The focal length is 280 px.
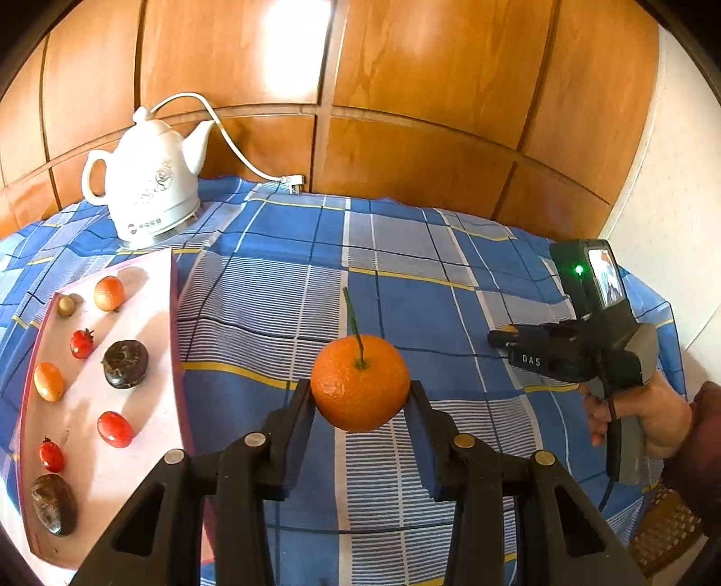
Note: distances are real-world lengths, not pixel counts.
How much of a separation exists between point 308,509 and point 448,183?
0.549 meters

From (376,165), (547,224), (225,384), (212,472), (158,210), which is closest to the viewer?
(212,472)

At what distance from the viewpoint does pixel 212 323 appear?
227mm

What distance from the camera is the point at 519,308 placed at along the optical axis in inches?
13.01

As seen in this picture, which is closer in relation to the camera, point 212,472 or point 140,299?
point 212,472

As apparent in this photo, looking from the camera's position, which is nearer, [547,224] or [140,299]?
[140,299]

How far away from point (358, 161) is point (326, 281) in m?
0.286

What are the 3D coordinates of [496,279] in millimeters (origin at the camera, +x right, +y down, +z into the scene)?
(199, -50, 363)

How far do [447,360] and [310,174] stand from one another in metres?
0.411

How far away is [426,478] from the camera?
69mm

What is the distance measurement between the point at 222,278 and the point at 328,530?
0.256 metres

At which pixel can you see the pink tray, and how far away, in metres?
(169, 314), 0.193 metres

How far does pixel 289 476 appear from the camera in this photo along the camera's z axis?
6.7 centimetres

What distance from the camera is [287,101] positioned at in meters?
0.354

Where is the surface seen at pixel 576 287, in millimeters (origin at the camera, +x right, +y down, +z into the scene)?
(153, -19, 150)

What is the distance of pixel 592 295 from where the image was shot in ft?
0.452

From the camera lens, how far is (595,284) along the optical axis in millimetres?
134

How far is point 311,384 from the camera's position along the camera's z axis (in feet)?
0.354
